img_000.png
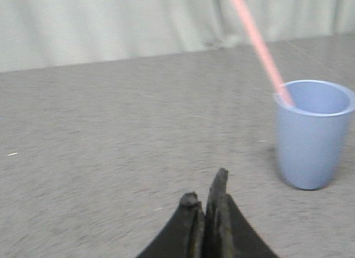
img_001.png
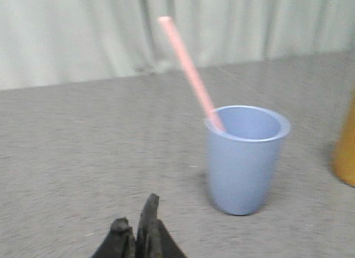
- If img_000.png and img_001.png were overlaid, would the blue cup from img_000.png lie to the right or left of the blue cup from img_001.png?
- Right.
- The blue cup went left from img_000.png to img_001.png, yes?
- Yes.
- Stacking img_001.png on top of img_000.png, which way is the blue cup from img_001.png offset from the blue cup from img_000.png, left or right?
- Left.
